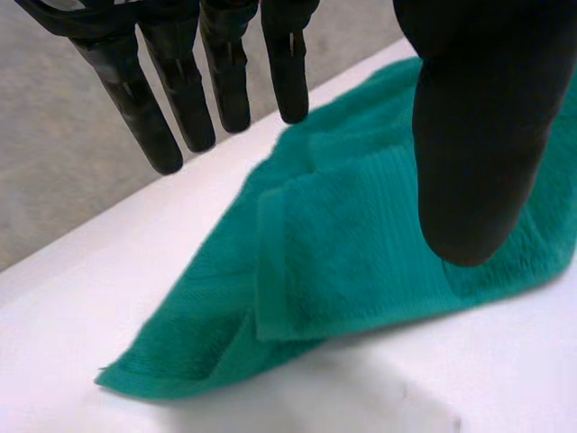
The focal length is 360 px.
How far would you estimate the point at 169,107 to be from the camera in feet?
1.995

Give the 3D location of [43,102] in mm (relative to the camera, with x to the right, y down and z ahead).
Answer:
(-363, -173, 518)

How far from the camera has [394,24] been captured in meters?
0.839

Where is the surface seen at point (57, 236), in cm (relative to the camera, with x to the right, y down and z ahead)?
(-37.5, 2.8, 56.8)

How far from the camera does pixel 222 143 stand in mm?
664

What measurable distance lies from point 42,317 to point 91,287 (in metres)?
0.053

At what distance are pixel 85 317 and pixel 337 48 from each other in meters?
0.705

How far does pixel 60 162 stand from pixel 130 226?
0.180 m

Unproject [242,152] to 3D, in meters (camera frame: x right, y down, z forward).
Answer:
(-0.077, -0.110, 0.578)

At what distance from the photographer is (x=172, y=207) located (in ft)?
1.619

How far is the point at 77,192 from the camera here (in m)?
0.570

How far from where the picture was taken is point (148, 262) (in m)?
0.383

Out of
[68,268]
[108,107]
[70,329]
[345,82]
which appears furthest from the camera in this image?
[345,82]

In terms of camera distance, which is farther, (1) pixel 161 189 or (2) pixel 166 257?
(1) pixel 161 189

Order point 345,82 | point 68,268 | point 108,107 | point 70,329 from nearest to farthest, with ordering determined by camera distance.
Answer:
point 70,329, point 68,268, point 108,107, point 345,82

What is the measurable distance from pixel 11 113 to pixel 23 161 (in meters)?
0.068

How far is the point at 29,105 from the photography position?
0.510 m

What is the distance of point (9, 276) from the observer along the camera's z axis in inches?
19.97

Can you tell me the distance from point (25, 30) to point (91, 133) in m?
0.153

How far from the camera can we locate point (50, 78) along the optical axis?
51.5 cm

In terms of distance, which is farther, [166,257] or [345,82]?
[345,82]

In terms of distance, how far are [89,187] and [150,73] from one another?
212mm
